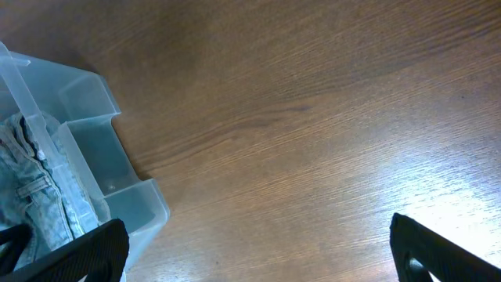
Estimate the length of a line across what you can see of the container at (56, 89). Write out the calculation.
True size ~ 25.8 cm
Edge pixels: (17, 53), (155, 234)
Apparent size = sqrt((155 - 17)**2 + (234 - 53)**2) = 228 px
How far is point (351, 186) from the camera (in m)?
0.315
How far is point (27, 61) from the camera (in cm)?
24.5
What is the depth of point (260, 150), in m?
0.331
